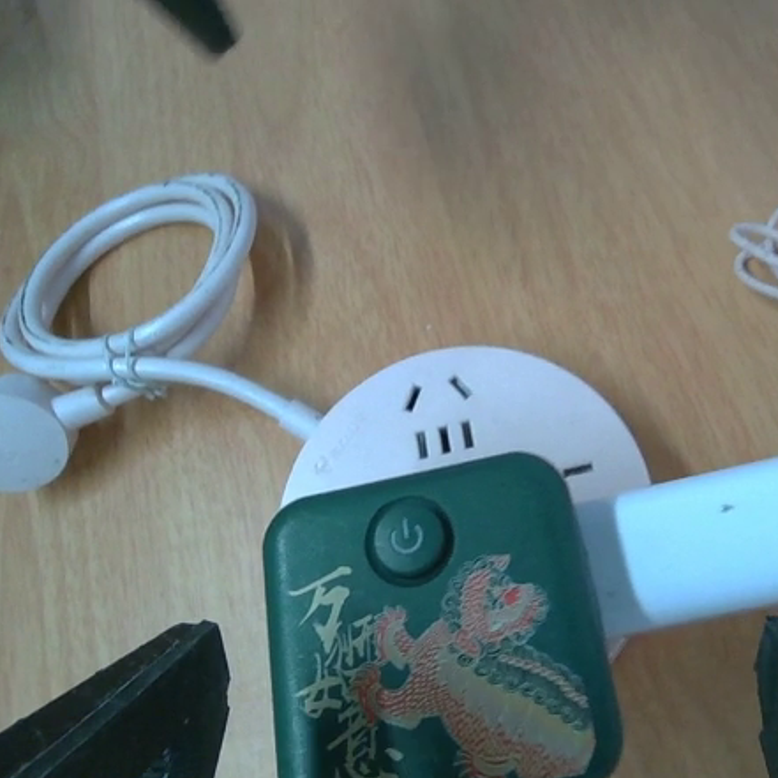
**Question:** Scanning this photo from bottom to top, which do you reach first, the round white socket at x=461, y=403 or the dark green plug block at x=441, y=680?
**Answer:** the dark green plug block

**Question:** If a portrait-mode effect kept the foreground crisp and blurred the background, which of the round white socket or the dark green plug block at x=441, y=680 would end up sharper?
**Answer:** the dark green plug block

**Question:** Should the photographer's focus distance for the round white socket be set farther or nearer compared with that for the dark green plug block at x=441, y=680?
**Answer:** farther

